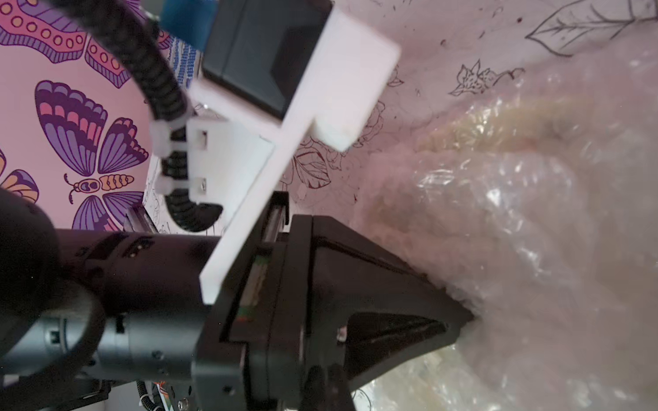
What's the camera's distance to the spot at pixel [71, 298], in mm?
Around 99 millimetres.

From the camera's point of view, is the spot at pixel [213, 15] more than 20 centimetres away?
Nope.

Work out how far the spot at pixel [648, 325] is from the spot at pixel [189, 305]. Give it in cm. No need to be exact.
Around 15 centimetres.

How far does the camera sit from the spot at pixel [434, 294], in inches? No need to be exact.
Around 5 inches.

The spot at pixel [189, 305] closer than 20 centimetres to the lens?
Yep.

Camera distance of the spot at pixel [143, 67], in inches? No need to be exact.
Around 3 inches.

